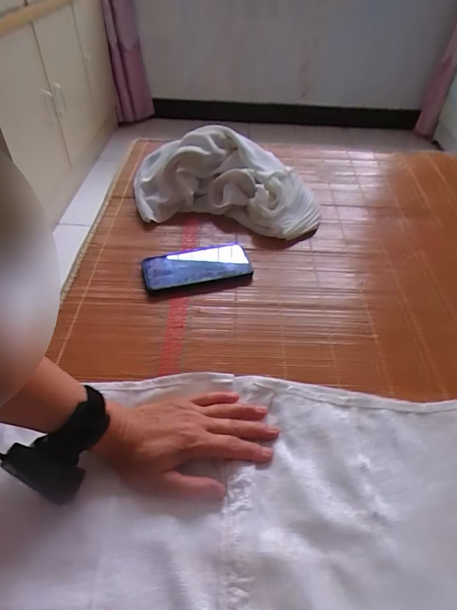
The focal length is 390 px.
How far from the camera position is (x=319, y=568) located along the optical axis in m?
0.333

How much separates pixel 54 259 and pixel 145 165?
3.711ft

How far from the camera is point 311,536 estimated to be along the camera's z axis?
0.352m

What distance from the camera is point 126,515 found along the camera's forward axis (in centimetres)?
35.7

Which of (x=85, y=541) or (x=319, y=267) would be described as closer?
(x=85, y=541)

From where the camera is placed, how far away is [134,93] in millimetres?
2064

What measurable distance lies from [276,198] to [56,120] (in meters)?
1.167

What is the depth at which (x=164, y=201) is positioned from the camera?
69.5 cm

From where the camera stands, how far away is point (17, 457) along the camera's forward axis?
34.5 centimetres

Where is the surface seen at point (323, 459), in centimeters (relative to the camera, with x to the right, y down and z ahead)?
(9.8, 15.9, 40.1)

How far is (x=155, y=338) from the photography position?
20.13 inches

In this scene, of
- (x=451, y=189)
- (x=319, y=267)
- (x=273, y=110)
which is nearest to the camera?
(x=319, y=267)

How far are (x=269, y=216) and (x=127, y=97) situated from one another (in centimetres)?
187.9

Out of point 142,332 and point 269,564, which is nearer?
point 269,564

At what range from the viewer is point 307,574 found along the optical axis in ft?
1.078

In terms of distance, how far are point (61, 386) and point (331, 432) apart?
0.912 ft

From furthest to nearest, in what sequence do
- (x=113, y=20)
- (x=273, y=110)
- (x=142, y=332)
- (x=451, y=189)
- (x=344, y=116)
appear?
(x=344, y=116) > (x=273, y=110) > (x=113, y=20) > (x=451, y=189) > (x=142, y=332)

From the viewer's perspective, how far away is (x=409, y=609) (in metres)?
0.316

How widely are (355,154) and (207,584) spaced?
908 mm

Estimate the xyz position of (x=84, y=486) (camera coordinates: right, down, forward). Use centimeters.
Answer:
(-13.6, 17.2, 36.9)

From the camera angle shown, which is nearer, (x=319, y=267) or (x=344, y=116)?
(x=319, y=267)

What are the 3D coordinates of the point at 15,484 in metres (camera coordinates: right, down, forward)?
(-0.201, 0.169, 0.367)

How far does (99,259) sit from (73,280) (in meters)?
0.058
